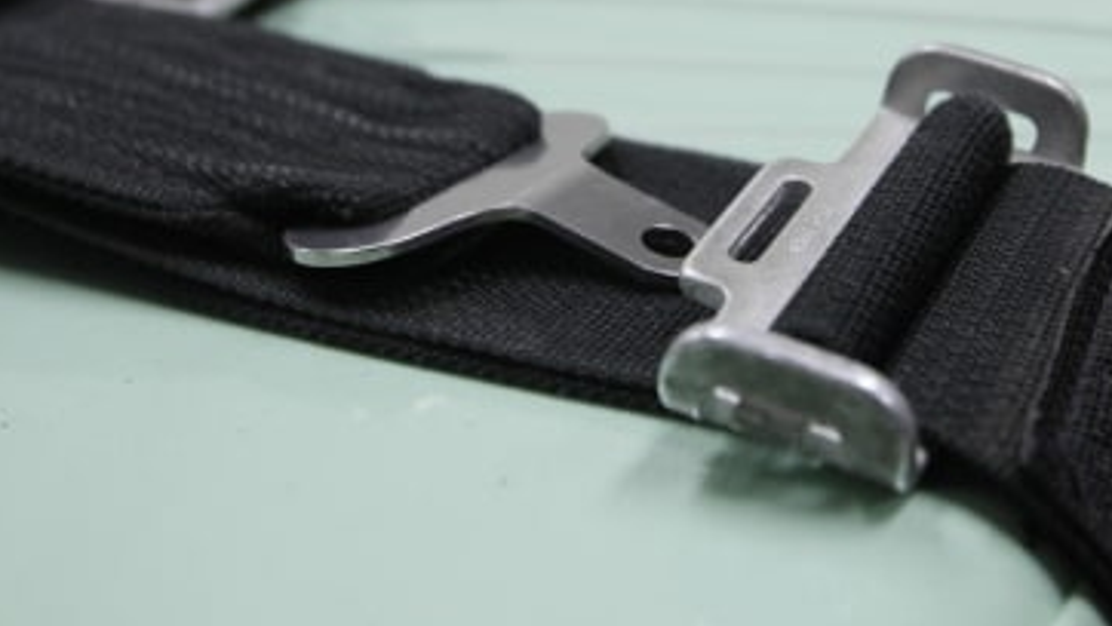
1. The metal buckle at pixel <735, 256> — depth?
[A] 51.3 cm [B] 24.4 cm [C] 108.0 cm
A
